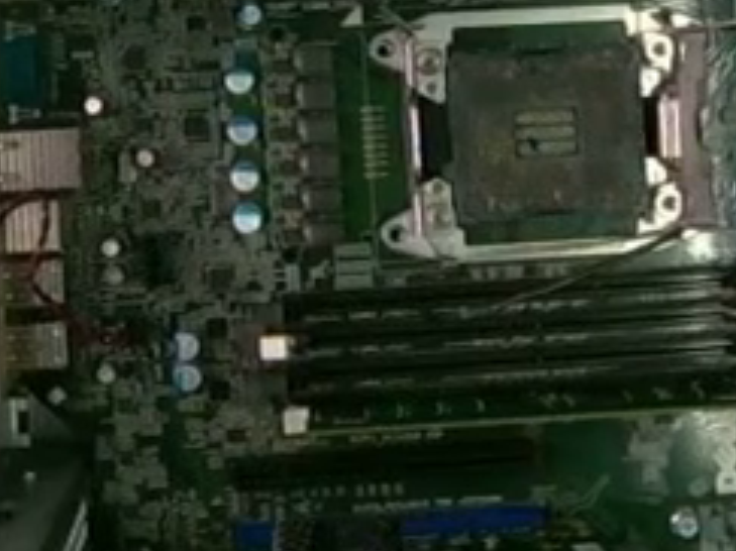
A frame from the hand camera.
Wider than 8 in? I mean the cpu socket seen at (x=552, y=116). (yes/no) No.
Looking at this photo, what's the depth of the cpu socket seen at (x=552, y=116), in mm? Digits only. 363
